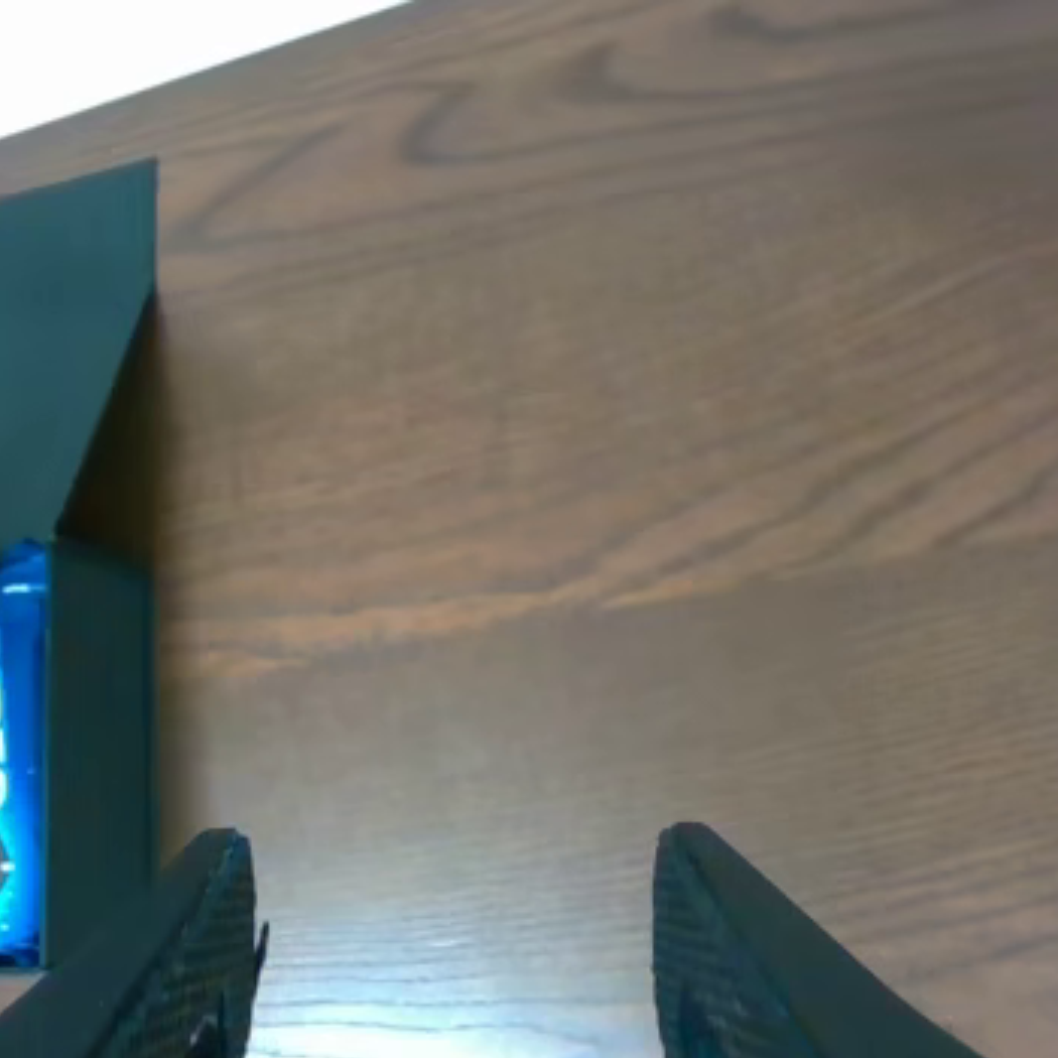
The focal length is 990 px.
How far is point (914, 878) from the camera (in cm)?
38.2
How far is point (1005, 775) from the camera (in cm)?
38.1
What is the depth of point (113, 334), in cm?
51.6
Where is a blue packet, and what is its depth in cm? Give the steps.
Pixel: (10, 654)
Endpoints: (6, 956), (12, 551)
Span in the image = √((12 − 6)² + (956 − 551)²) = 405 px
Physical span ≈ 17.2 cm
Distance from the camera = focal length × physical span ÷ span in the image = 990 × 17.2 ÷ 405 = 42.0 cm
